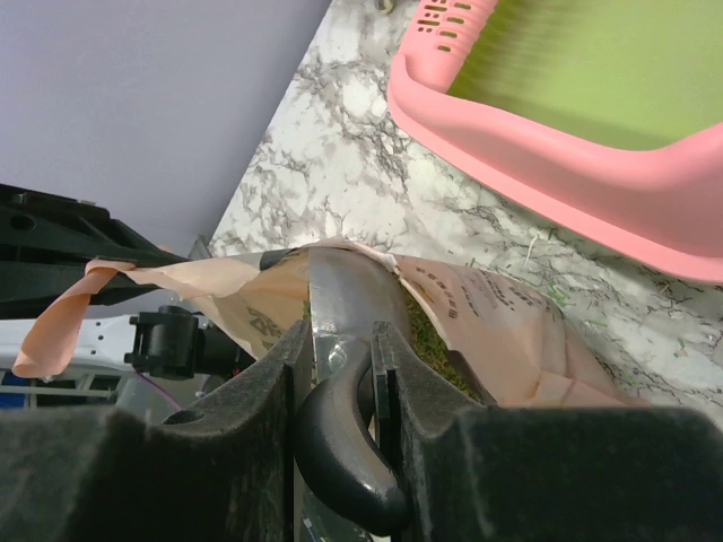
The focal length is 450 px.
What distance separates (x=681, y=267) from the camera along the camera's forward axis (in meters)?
0.223

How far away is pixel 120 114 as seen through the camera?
66.5 cm

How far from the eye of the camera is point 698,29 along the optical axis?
12.25 inches

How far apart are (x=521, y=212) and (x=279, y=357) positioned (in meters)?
0.325

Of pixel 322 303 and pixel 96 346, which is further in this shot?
pixel 96 346

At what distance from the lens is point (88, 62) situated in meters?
0.613

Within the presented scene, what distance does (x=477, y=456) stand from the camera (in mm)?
38

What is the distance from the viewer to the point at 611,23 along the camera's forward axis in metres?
0.357

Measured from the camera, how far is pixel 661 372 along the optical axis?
28.7 centimetres

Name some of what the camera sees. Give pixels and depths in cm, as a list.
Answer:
- grey scoop (346, 305): 16.7 cm

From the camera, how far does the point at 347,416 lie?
3.85 inches

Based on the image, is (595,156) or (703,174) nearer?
(703,174)

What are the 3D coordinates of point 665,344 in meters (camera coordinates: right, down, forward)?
(0.198, 0.047, 0.289)

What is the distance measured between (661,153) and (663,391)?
178 millimetres

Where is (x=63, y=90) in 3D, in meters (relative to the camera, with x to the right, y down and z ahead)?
(-0.420, -0.255, 0.615)

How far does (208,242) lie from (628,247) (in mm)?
736

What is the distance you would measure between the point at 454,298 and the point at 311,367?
0.285 feet

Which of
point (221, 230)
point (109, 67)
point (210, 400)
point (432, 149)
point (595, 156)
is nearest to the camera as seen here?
point (210, 400)
